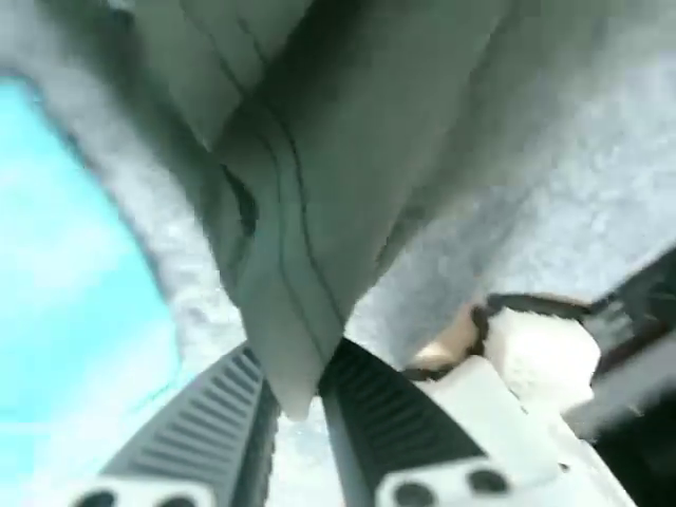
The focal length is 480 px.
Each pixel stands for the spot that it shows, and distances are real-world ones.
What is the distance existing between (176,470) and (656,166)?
0.193m

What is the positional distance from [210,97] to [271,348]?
0.063 m

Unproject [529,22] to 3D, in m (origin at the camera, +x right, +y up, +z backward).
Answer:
(0.052, 0.063, -0.129)

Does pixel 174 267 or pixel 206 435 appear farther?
pixel 174 267

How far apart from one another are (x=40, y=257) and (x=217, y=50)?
0.069 metres

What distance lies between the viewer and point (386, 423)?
0.091 meters

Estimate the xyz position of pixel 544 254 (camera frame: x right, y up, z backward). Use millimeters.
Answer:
(85, 1, -194)

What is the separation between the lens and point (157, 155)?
0.122 m

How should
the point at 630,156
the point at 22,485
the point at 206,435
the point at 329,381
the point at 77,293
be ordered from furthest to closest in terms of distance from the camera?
1. the point at 630,156
2. the point at 22,485
3. the point at 77,293
4. the point at 329,381
5. the point at 206,435

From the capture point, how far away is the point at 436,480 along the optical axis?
7.4 cm

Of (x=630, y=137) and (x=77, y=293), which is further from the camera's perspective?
(x=630, y=137)

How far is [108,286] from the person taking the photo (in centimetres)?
13.1

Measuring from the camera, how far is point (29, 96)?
10.4 centimetres

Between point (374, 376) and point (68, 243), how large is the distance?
0.084 metres

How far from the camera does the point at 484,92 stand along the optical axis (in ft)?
0.454

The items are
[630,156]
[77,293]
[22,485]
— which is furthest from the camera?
[630,156]

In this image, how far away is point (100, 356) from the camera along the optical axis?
0.138 metres

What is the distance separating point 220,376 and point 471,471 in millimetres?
55

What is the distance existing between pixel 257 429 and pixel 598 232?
16.7 centimetres

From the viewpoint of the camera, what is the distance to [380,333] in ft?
0.631

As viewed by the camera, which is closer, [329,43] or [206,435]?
[206,435]

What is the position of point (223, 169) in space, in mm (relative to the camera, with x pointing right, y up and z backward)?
(-30, 23, -128)

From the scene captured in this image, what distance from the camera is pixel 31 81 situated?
0.338 feet
